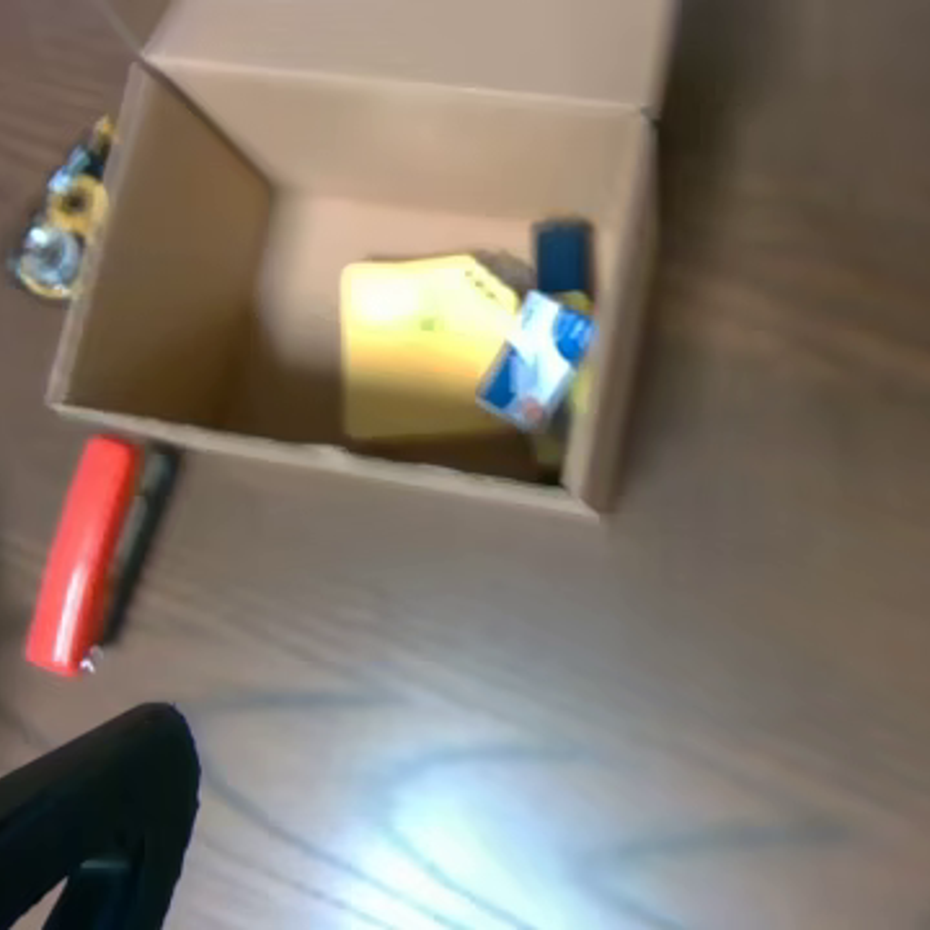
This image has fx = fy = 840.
Query: To line the tool tip up with the soft white glare near (x=419, y=791), do you move up or down in the image?
Result: down
Query: Let me know the depth of the soft white glare near (x=419, y=791).
Result: 14.0 inches
Query: For alignment with the soft white glare near (x=419, y=791), would you move the gripper left or right?
Result: left
